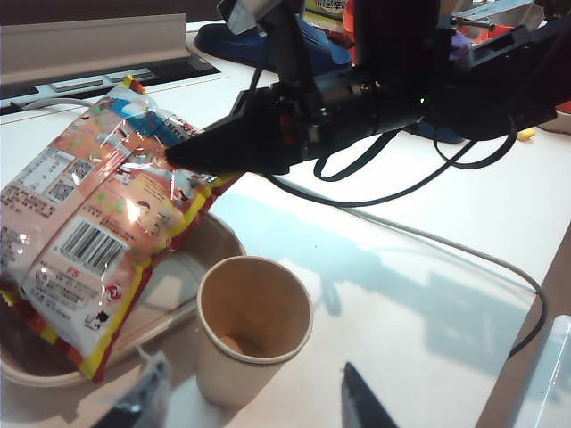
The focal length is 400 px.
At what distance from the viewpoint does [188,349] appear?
1.068 feet

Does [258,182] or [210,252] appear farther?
[258,182]

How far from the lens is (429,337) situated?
400mm

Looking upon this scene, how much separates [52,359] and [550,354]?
0.474 metres

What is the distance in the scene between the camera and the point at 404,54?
0.283m

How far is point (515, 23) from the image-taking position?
1.142 metres

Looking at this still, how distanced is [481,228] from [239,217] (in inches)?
13.23

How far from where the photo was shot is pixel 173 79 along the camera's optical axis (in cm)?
62.1

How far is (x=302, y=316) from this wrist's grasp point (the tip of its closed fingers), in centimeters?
17.7

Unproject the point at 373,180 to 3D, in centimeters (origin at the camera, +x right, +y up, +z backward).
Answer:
(11.3, 4.9, -57.2)

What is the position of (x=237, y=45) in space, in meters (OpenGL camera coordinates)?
(-0.097, 0.298, -0.711)

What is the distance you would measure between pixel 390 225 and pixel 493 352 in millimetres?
179

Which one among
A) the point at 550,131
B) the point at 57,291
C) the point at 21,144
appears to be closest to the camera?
the point at 57,291

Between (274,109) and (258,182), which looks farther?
(258,182)

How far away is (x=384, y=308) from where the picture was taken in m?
0.411

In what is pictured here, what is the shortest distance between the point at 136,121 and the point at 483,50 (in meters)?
0.251

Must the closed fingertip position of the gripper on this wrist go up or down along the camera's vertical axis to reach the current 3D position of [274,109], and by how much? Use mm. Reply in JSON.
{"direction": "up", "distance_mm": 108}

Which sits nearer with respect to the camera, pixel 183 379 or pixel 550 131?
pixel 183 379

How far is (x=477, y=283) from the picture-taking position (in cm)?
47.7

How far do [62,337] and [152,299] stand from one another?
10.4cm

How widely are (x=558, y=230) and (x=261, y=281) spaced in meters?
0.525

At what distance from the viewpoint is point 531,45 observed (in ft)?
0.885

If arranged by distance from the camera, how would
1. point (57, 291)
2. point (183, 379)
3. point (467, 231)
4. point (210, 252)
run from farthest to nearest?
point (467, 231), point (210, 252), point (183, 379), point (57, 291)

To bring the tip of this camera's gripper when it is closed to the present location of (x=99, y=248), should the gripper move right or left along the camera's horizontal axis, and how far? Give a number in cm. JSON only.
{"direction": "left", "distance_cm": 11.1}

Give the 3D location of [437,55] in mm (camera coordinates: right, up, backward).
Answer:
(102, 113, -287)

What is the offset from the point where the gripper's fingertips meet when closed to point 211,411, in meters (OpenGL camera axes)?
(-0.050, -0.106, -0.203)

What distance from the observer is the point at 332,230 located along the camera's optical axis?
474mm
